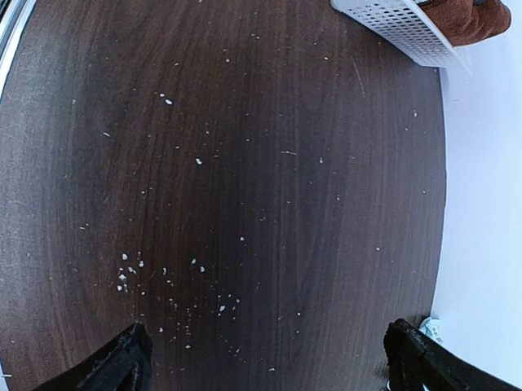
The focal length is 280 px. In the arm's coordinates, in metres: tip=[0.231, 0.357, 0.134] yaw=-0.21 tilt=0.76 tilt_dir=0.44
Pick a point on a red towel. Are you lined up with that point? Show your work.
Red towel: pixel (466, 24)
Spot straight below the gripper: (169, 272)
Gap right in the picture ≈ 0.321 m
Gap up in the picture ≈ 0.283 m
Picture right, in the arm's axes = (cos(yaw), sin(yaw)) = (cos(-0.21), sin(-0.21)) = (0.978, -0.208)
Picture up, in the arm's axes = (-sin(yaw), cos(yaw)) = (0.208, 0.978)
Move = gap right × picture right + gap up × picture up = 0.321 × (0.978, -0.208) + 0.283 × (0.208, 0.978) = (0.373, 0.210) m
New position = tip + move = (0.231, 0.357) + (0.373, 0.210) = (0.604, 0.567) m
Distance to move = √(0.373² + 0.210²) = 0.428 m
Lined up (within 0.02 m)? 0.428 ≥ 0.02, so no
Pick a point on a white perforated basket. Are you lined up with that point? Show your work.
White perforated basket: pixel (397, 20)
Spot straight below the gripper: (169, 272)
Gap right in the picture ≈ 0.253 m
Gap up in the picture ≈ 0.279 m
Picture right, in the arm's axes = (cos(yaw), sin(yaw)) = (cos(-0.21), sin(-0.21)) = (0.978, -0.208)
Picture up, in the arm's axes = (-sin(yaw), cos(yaw)) = (0.208, 0.978)
Move = gap right × picture right + gap up × picture up = 0.253 × (0.978, -0.208) + 0.279 × (0.208, 0.978) = (0.305, 0.220) m
New position = tip + move = (0.231, 0.357) + (0.305, 0.220) = (0.536, 0.577) m
Distance to move = √(0.305² + 0.220²) = 0.376 m
Lined up (within 0.02 m)? 0.376 ≥ 0.02, so no
